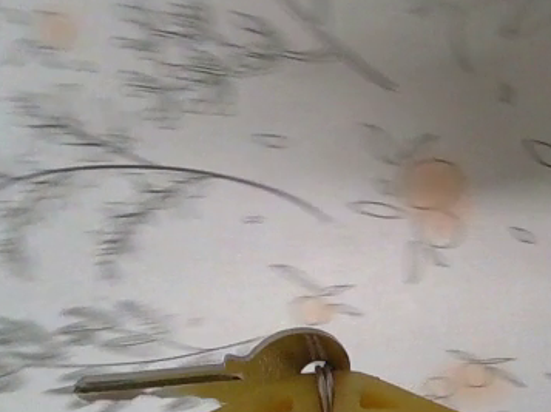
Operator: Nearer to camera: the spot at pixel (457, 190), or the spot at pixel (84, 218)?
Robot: the spot at pixel (457, 190)
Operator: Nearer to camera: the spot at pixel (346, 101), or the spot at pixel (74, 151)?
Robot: the spot at pixel (346, 101)
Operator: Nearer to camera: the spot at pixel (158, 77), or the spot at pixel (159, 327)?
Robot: the spot at pixel (158, 77)
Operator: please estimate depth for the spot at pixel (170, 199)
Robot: 14.6 centimetres
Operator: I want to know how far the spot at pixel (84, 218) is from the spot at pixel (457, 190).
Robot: 9.3 centimetres
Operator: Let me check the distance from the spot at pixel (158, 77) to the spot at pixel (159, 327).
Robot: 6.5 centimetres
